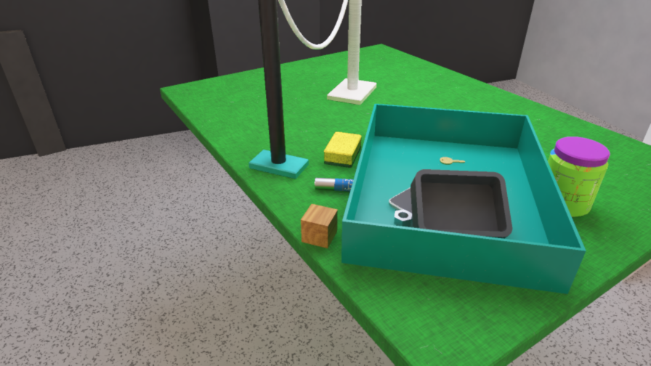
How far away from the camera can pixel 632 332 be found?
1.603 metres

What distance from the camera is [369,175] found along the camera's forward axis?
2.685ft

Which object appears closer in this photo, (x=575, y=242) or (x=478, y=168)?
(x=575, y=242)

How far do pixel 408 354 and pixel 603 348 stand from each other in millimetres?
1415

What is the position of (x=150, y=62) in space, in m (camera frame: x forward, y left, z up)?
(2.679, 1.061, 0.732)

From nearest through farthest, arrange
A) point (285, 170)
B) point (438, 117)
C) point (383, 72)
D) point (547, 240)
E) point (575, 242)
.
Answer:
point (575, 242)
point (547, 240)
point (285, 170)
point (438, 117)
point (383, 72)

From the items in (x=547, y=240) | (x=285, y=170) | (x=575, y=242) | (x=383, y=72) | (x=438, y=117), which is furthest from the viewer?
(x=383, y=72)

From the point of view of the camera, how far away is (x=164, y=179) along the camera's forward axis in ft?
8.119

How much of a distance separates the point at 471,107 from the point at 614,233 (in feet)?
1.607

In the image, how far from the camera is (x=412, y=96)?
1.140 metres

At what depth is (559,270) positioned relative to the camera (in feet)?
1.841

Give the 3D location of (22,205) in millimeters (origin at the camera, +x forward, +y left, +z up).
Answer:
(2270, 1551, -114)

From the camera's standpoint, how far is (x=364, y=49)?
1485 millimetres

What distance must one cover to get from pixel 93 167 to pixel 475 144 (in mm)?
2354

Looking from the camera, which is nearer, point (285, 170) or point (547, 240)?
point (547, 240)

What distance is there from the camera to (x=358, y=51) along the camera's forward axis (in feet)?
3.576

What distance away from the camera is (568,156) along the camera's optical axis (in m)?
0.670

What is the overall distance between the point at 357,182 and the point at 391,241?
0.138 metres

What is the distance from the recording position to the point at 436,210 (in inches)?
26.47

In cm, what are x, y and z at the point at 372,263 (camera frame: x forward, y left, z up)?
(61.8, -6.5, -11.2)

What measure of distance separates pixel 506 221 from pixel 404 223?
14.7 cm

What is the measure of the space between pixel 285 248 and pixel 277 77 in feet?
4.381
